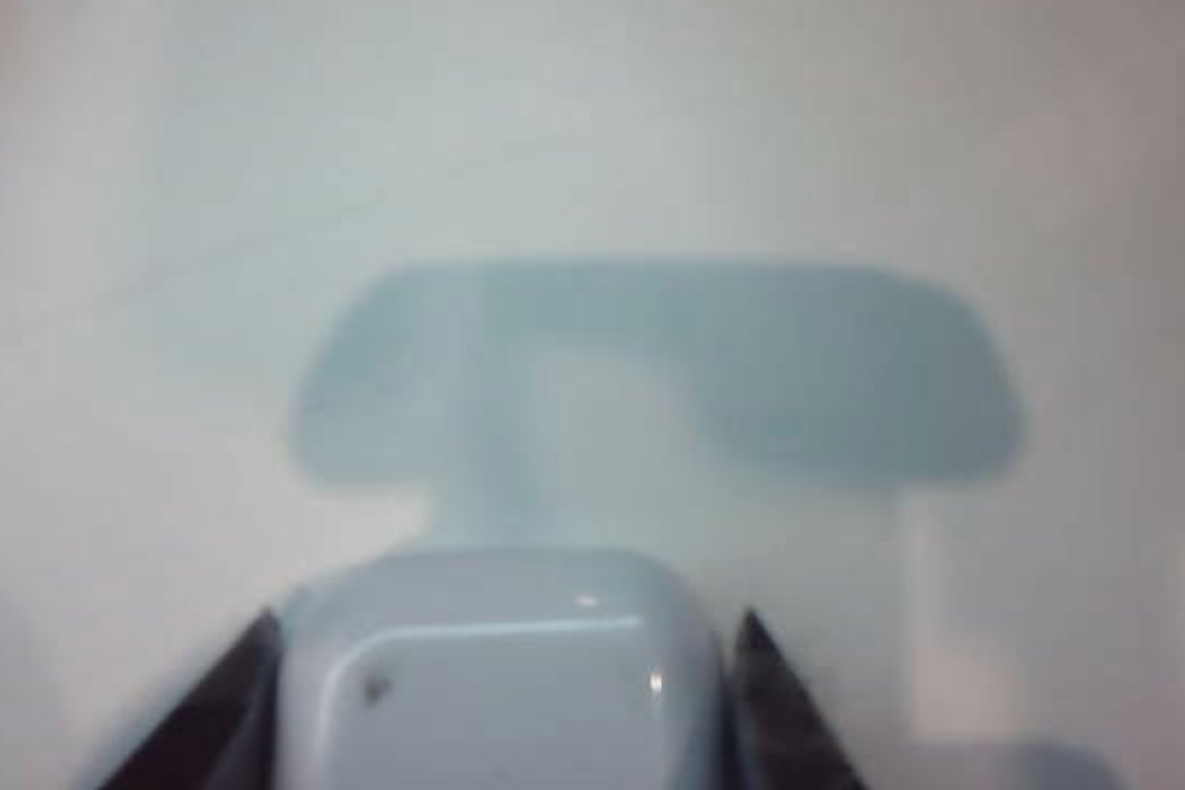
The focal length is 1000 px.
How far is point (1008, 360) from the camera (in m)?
0.124
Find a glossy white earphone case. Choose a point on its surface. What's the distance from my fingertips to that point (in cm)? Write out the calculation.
Where the fingertips would meet: pixel (510, 664), depth: about 9.5 cm
Glossy white earphone case: pixel (504, 680), depth: about 8.8 cm
Forward = object depth - fingertip depth = 8.8 - 9.5 = -0.7 cm
Right of the fingertips: about 0.0 cm
Down from the fingertips: about -0.1 cm
Total distance = sqrt(forward^2 + right^2 + down^2) = sqrt((-0.7)^2 + 0.0^2 + (-0.1)^2) = 0.7 cm
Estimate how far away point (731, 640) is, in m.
0.111
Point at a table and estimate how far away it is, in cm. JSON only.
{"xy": [611, 58], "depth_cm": 13.4}
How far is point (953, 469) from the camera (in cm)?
11.9
